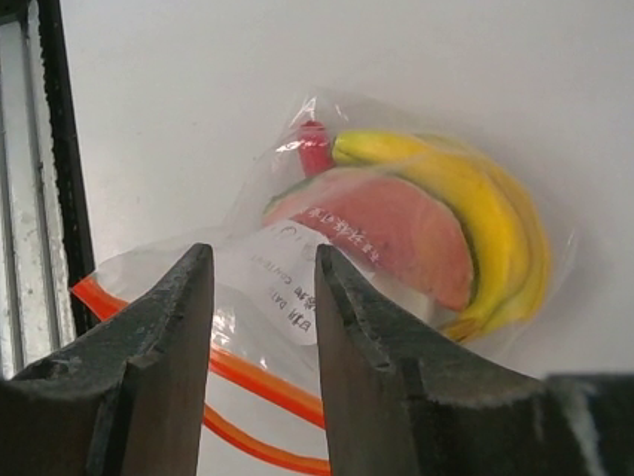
If the yellow banana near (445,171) gets towed away from the middle of the image, which side goes first, left or right?
Answer:
right
A gripper heading camera-left to come level with the yellow banana halts here. Which error is this, overshot or stopped short?
Answer:
overshot
